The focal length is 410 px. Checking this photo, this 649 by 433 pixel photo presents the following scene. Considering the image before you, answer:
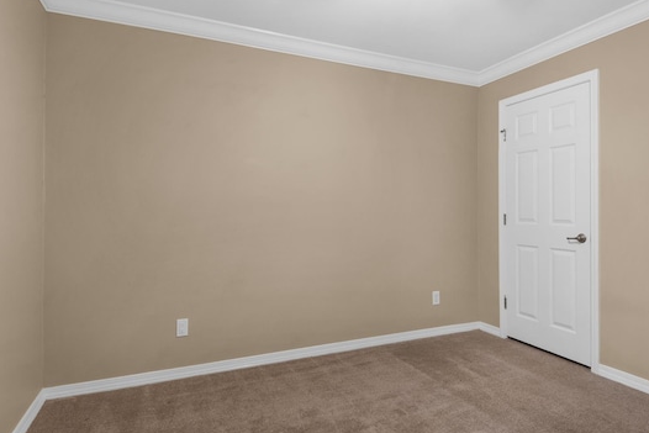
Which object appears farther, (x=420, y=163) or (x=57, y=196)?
(x=420, y=163)

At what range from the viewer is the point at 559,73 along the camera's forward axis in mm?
3190

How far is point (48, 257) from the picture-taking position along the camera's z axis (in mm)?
2727

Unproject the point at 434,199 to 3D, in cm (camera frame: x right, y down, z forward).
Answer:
(106, -17, 390)

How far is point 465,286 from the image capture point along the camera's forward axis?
4.03 m

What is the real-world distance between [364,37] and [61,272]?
106 inches

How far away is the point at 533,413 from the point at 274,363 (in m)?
1.84

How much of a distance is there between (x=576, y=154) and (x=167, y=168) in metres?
3.05

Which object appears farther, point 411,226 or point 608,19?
point 411,226

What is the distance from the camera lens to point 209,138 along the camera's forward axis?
3093mm

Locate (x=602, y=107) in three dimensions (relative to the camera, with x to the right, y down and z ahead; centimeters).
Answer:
(202, -79, 286)

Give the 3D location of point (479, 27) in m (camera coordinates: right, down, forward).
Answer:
(1.16, -1.42, 3.01)

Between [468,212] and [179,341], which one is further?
[468,212]

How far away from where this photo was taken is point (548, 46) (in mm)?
3231

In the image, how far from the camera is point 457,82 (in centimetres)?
396

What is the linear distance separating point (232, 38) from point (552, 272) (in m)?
3.12

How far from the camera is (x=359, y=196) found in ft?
11.8

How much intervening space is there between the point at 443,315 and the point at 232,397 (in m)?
2.14

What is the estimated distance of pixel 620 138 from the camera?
9.04 feet

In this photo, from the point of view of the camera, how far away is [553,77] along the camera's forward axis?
324 centimetres

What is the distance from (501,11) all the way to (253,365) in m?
3.11
